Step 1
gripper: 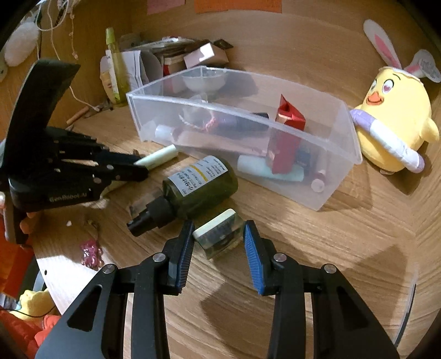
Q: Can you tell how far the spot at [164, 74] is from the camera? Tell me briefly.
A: 31.7 centimetres, roughly.
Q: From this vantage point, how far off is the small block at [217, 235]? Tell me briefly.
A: Its depth is about 10.8 centimetres.
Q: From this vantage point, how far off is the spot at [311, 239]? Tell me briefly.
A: Maybe 13.0 centimetres.
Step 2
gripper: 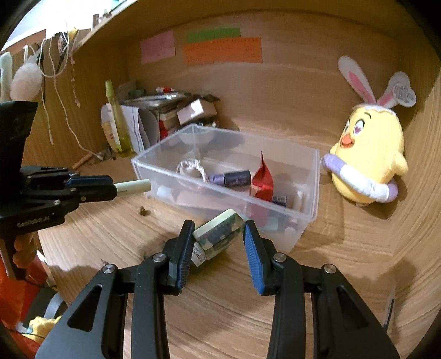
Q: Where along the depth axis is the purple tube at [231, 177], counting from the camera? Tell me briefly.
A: That's 27.4 centimetres.
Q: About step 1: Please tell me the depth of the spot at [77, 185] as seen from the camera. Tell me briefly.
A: Somewhere near 9.7 centimetres.
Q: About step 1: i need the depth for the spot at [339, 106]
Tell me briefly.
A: Roughly 18.4 centimetres from the viewpoint.
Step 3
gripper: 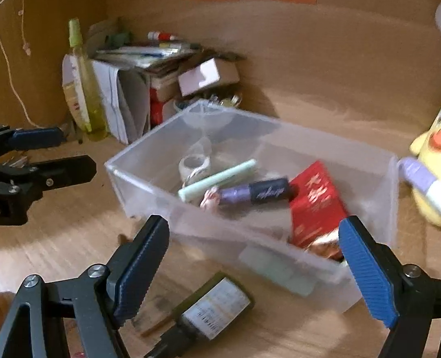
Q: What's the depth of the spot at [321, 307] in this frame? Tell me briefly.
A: Its depth is about 18.7 centimetres.
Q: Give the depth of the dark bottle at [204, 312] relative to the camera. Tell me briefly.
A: It's about 16.0 centimetres away.
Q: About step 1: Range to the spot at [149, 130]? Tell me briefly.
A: Maybe 21.3 centimetres.
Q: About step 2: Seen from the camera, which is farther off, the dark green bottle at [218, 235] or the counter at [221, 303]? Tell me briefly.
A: My answer is the counter.
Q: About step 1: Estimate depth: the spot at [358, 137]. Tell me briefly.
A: It's roughly 19.0 centimetres from the lens.
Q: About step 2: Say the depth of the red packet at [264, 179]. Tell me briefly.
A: It's roughly 19.6 centimetres from the lens.
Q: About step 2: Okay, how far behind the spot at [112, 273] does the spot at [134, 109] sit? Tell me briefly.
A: Something like 26.8 centimetres.
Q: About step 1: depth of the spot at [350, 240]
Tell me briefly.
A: The spot at [350, 240] sits about 12.3 centimetres away.
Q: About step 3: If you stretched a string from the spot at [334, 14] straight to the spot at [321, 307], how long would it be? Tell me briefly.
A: The distance is about 35.0 centimetres.
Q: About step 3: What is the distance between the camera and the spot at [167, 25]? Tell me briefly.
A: 40.6 centimetres from the camera.
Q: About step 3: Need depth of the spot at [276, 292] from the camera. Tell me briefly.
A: 20.5 centimetres from the camera.
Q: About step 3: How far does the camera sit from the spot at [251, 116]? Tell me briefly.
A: Approximately 29.6 centimetres.
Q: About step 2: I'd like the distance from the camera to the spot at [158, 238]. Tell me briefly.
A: Approximately 21.9 centimetres.
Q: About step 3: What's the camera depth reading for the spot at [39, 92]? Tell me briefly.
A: It's roughly 40.4 centimetres from the lens.
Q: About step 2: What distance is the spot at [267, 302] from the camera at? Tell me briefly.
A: It's roughly 14.3 centimetres from the lens.
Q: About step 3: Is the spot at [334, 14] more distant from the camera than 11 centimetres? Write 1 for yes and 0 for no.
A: 1
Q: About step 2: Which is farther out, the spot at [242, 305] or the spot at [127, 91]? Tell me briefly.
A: The farther one is the spot at [127, 91].
